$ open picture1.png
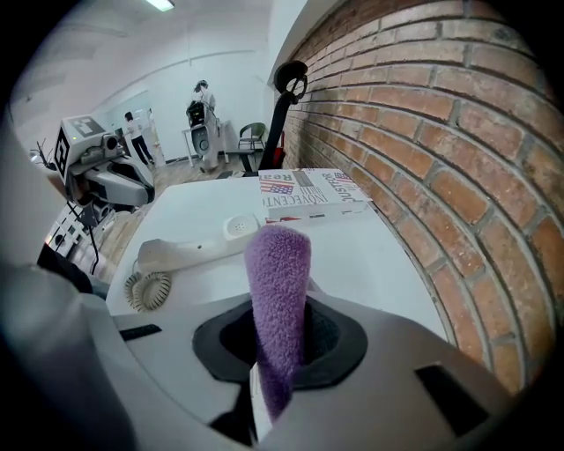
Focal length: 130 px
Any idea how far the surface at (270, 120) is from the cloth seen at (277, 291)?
3.103 m.

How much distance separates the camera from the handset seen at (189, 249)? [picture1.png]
0.181 m.

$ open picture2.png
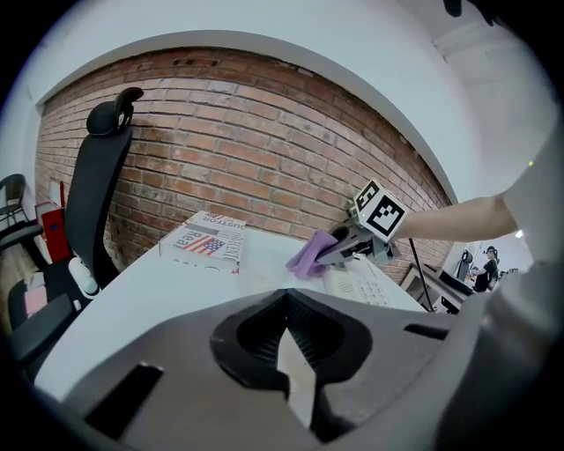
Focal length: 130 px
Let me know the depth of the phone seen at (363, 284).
0.273 m.

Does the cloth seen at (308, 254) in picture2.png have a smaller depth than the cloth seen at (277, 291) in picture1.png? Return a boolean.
False

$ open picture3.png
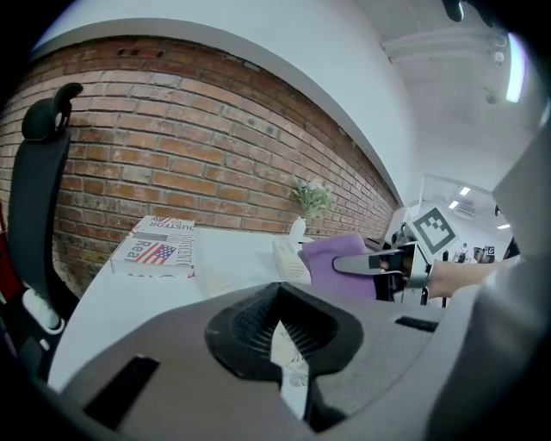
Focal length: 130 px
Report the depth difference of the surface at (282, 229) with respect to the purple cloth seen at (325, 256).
0.468 m.

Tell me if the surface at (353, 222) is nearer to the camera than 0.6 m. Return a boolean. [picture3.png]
False

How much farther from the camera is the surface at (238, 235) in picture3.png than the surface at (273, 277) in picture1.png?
0.444 m.

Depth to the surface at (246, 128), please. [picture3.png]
0.438 m.

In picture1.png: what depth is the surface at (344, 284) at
0.181 m.

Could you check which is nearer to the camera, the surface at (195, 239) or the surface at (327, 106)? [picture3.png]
The surface at (195, 239).

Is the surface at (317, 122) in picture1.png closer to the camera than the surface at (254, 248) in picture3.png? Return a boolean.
False

